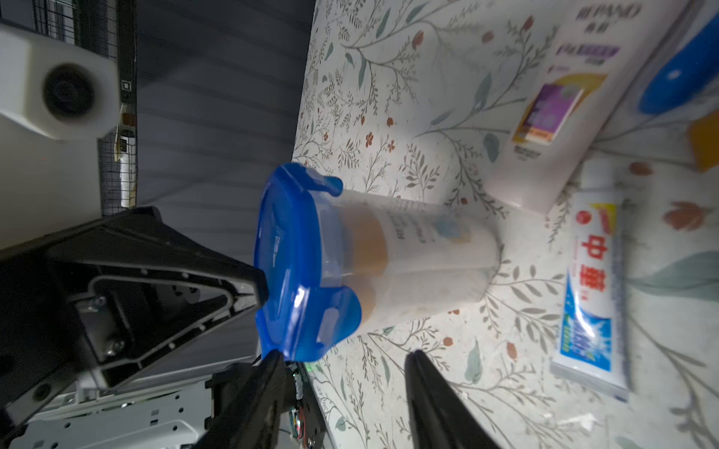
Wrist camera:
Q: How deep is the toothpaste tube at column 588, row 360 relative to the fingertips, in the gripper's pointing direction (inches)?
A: 0.9 in
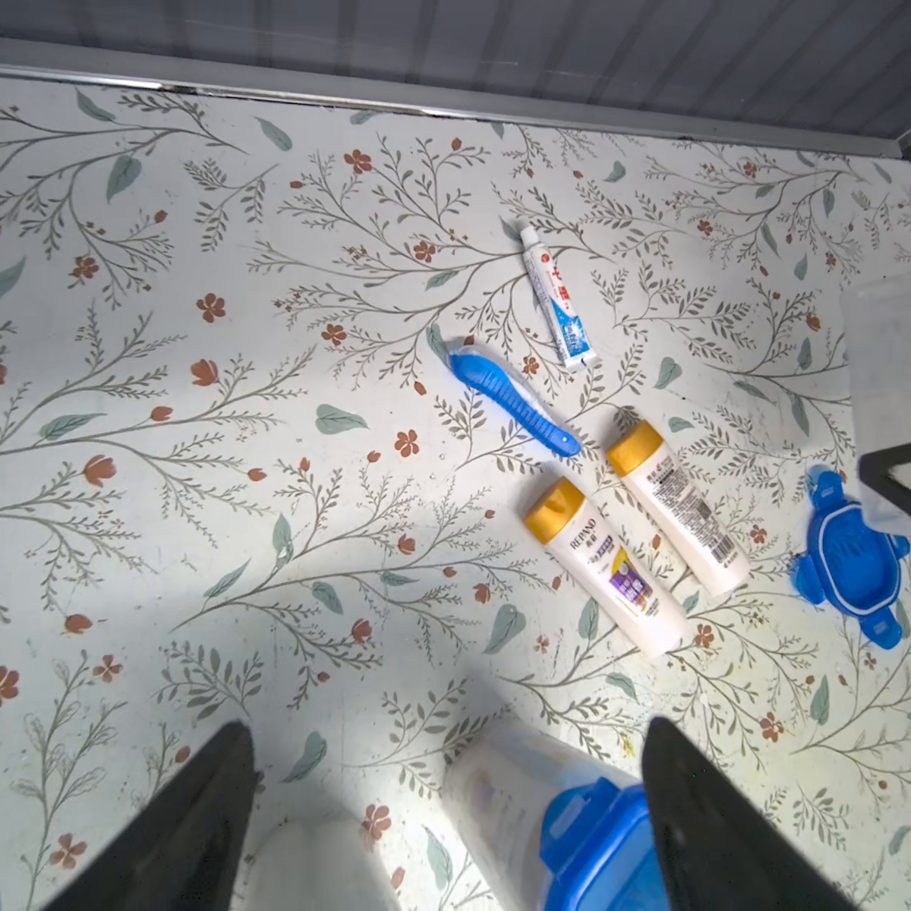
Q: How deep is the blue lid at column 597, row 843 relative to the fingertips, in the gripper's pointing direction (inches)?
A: 1.2 in
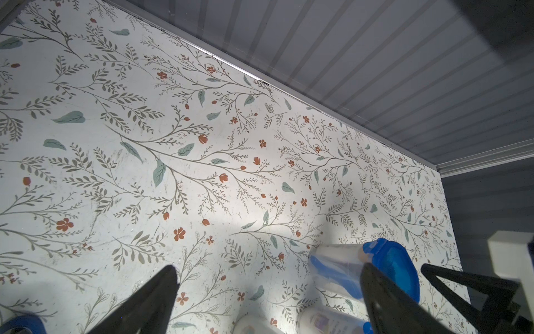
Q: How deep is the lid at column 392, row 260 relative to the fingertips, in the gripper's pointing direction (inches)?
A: 3.9 in
